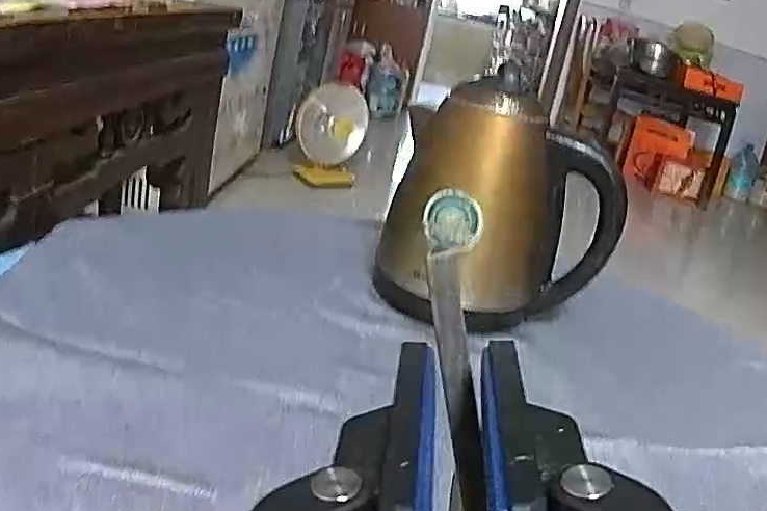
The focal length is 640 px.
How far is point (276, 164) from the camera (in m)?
2.81
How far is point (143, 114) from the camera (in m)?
0.73
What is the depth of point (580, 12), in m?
4.51
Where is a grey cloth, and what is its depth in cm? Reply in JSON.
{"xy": [170, 367], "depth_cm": 40.2}
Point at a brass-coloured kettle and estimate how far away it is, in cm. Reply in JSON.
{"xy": [488, 170], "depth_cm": 53.4}
